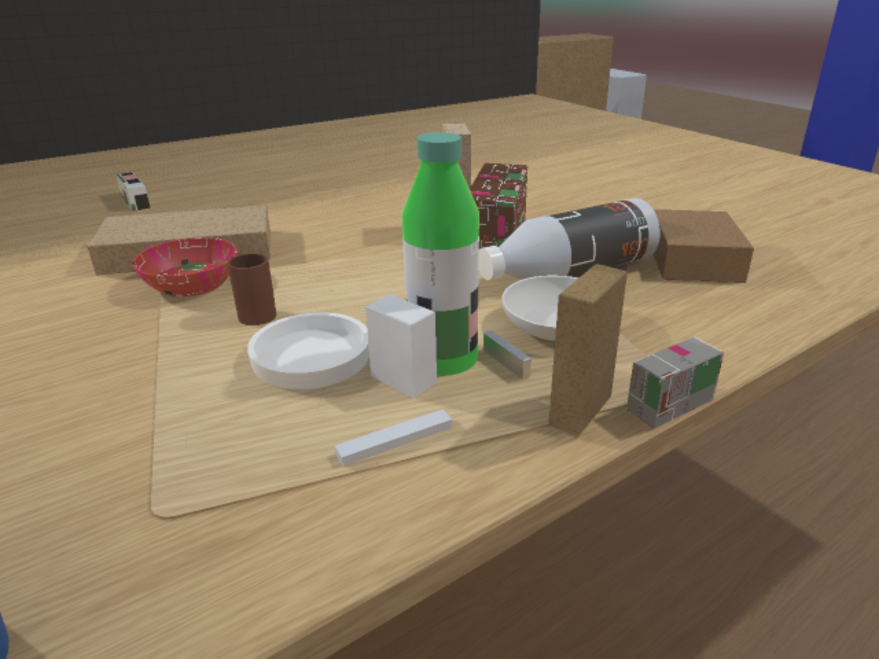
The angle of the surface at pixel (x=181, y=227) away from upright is 90 degrees.
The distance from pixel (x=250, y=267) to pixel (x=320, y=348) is 108 mm.
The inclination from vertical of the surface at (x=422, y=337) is 0 degrees.
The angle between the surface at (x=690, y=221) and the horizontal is 0 degrees.
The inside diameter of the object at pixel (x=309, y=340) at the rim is 85 mm.
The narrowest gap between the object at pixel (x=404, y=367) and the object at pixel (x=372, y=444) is 30 mm.
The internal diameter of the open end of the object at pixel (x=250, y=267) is 29 mm.
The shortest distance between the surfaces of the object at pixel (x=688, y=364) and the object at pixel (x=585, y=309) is 15 mm.
